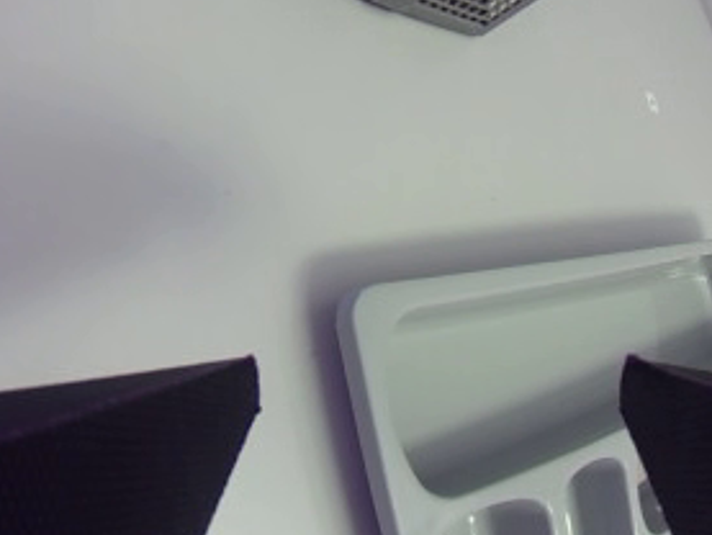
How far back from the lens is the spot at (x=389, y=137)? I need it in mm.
~270 mm
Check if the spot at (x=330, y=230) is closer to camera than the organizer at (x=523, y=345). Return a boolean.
true
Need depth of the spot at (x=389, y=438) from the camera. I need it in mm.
~196 mm
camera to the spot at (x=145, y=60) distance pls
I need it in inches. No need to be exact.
~8 in
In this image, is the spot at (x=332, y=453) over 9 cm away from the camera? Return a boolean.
true
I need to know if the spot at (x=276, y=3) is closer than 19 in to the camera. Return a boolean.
true
